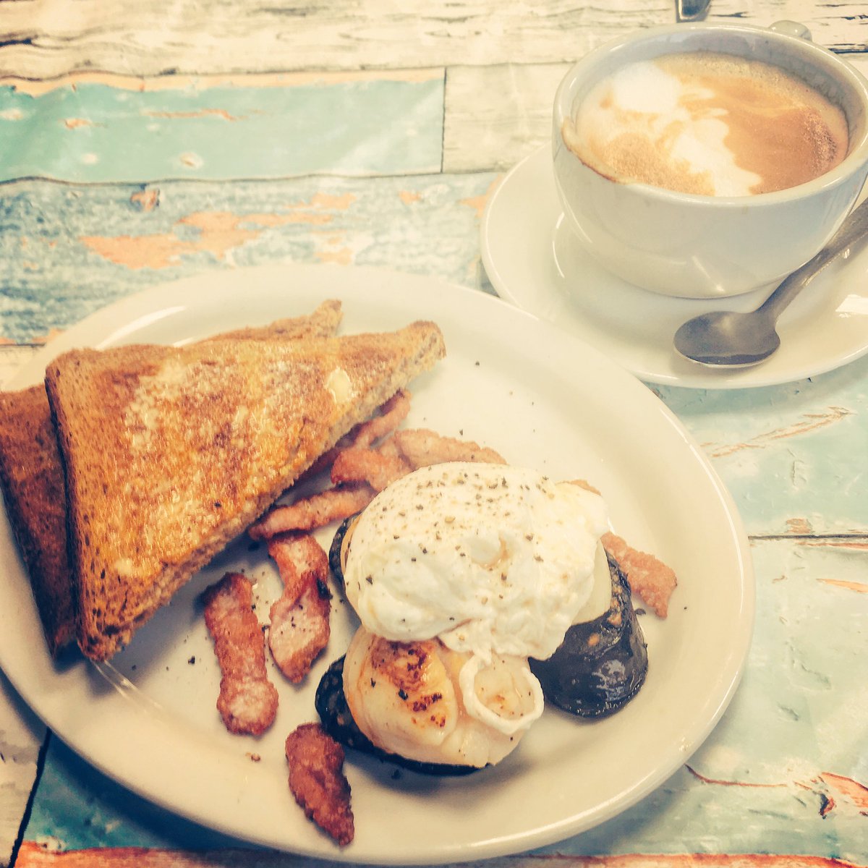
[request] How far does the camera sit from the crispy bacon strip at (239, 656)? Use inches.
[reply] 11.5in
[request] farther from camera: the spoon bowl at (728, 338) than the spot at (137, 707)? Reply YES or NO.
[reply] YES
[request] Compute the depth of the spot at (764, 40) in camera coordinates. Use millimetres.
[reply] 358mm
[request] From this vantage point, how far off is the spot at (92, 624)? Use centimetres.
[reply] 28.6cm
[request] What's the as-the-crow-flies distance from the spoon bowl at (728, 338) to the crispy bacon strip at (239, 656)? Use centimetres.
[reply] 18.9cm
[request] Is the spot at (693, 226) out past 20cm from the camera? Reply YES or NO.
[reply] YES
